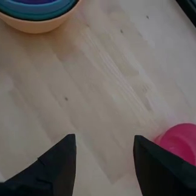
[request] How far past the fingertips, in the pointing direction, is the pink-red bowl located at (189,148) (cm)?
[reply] 19.5 cm.
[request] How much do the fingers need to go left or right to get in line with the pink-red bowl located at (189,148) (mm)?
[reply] Right by 172 mm.
